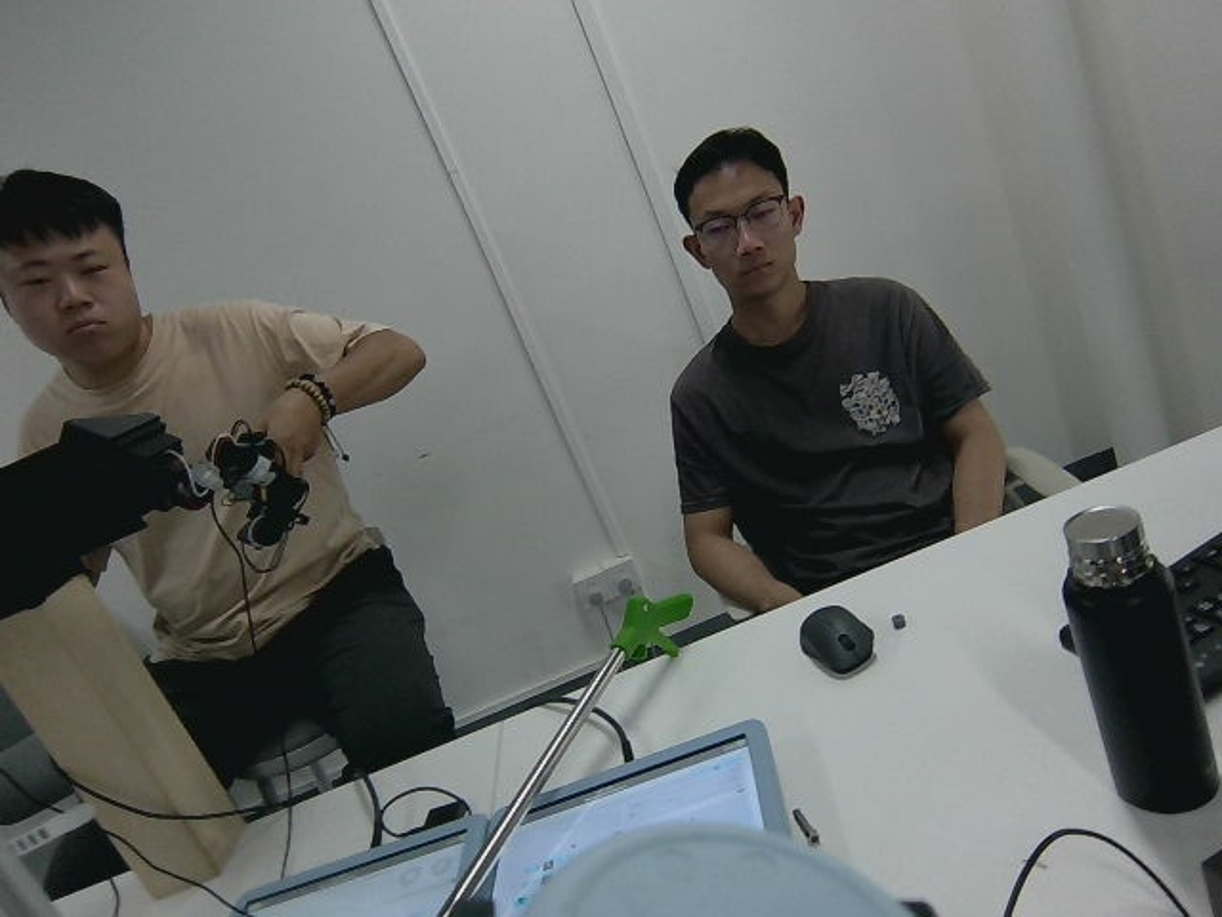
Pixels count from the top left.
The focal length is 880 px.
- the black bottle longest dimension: 23.0 cm.
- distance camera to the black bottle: 59.2 cm.
